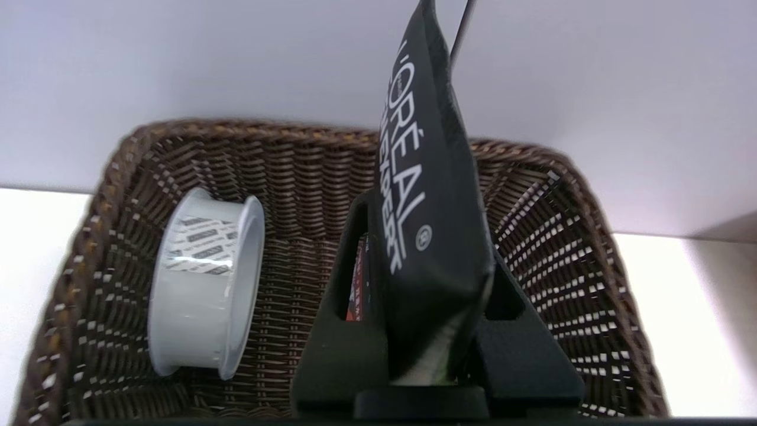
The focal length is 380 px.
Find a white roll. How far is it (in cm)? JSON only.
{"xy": [203, 283], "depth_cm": 18.4}
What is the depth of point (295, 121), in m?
0.252
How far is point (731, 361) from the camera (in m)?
0.312
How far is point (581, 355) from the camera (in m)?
0.228
